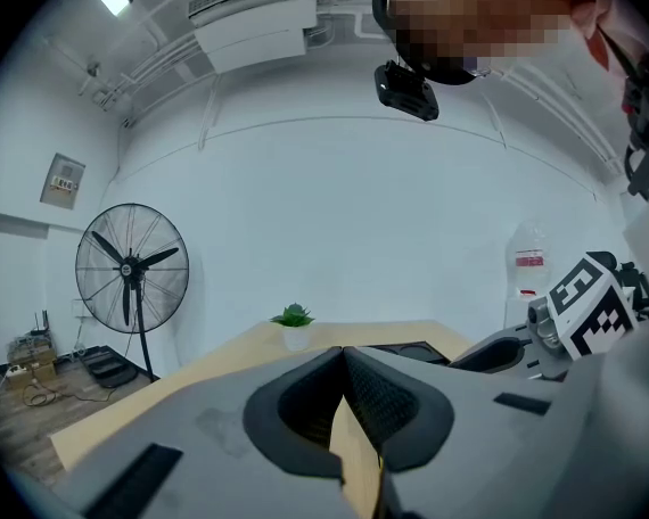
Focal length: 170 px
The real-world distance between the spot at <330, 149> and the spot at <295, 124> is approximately 0.360 m.
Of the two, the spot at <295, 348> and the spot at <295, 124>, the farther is the spot at <295, 124>.
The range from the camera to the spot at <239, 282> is 0.987 m.
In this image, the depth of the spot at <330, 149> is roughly 1.010 m.
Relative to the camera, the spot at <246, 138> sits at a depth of 1.082 m.
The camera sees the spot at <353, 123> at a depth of 1.017 m.
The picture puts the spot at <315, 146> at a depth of 1.022 m.
